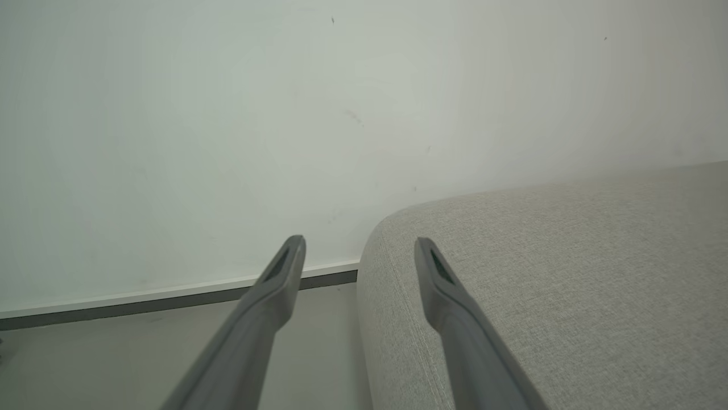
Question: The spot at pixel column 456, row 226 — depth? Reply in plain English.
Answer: I'd say 33.0 centimetres.

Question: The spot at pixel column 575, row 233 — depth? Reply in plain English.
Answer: I'd say 27.8 centimetres.

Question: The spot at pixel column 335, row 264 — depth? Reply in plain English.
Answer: I'd say 72.3 centimetres.

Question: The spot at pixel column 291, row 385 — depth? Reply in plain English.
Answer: I'd say 53.4 centimetres.

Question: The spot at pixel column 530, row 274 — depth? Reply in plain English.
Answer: I'd say 24.5 centimetres.

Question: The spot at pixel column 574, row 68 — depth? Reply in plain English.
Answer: I'd say 54.5 centimetres.

